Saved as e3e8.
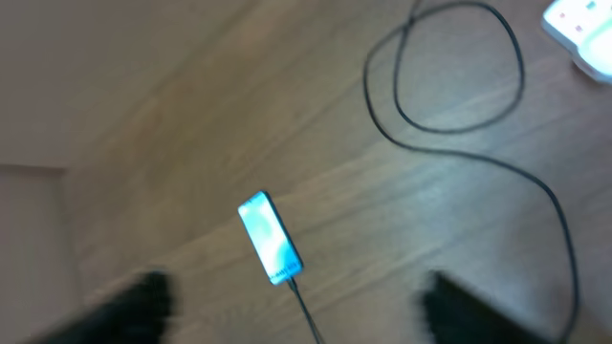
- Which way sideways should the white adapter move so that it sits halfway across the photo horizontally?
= left
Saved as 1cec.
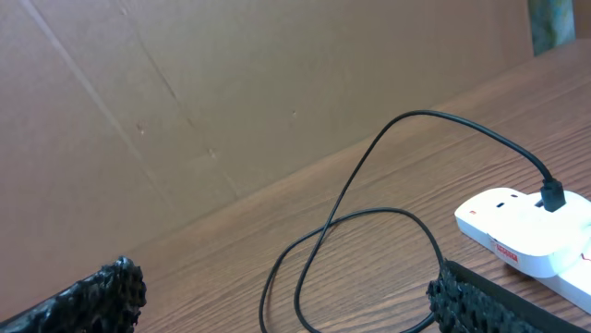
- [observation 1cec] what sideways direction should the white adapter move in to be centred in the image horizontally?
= left
